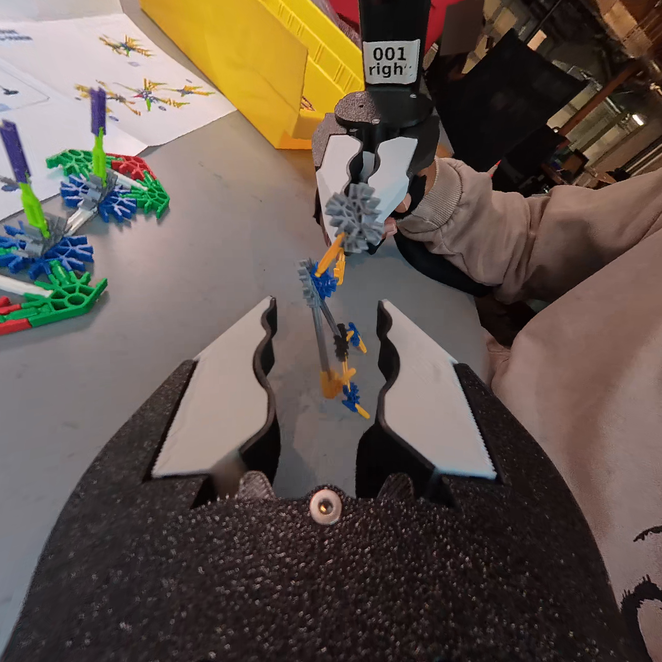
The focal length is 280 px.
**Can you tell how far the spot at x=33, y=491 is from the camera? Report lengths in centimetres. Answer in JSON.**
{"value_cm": 10.6}

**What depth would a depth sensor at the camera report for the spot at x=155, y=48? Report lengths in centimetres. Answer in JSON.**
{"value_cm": 32.3}

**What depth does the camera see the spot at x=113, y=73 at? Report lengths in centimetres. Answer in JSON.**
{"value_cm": 26.4}

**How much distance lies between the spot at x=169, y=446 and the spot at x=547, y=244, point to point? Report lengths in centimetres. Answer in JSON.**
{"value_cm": 43.9}

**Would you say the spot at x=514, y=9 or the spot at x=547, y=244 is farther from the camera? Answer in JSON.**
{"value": "spot at x=514, y=9"}

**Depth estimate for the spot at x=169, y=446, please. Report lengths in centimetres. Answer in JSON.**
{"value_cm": 6.7}

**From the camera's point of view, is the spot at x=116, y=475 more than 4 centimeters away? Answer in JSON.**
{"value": true}

